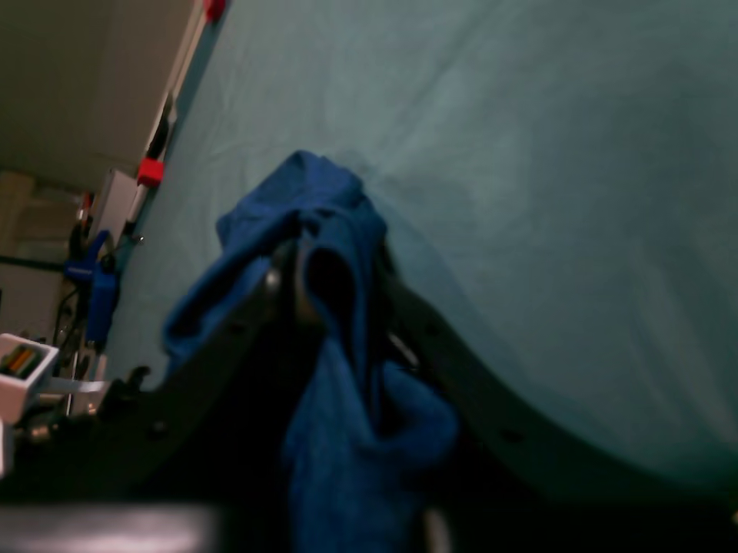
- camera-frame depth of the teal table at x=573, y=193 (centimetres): 14.1
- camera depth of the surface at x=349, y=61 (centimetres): 25.4
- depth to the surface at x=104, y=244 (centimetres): 80.3
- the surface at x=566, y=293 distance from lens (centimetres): 13.6
